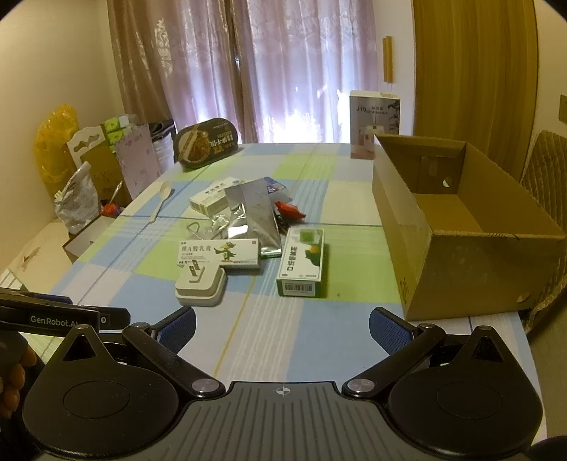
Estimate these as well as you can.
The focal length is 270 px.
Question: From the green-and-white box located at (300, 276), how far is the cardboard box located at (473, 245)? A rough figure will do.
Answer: 0.21 meters

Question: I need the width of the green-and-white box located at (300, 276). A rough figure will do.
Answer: 0.06 meters

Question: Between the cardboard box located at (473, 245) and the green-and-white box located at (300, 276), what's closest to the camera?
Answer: the cardboard box

